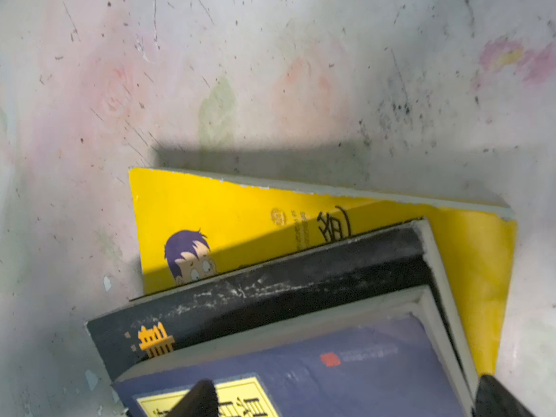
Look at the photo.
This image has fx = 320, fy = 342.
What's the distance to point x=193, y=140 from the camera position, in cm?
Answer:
It's about 21.2cm away.
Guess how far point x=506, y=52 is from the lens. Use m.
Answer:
Somewhere near 0.109m.
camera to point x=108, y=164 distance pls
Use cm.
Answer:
Somewhere near 26.5cm.
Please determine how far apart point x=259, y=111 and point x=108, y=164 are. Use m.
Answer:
It comes to 0.142m.
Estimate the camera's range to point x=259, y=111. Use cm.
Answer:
Depth: 18.0cm.
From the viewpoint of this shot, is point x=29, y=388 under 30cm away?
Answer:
no
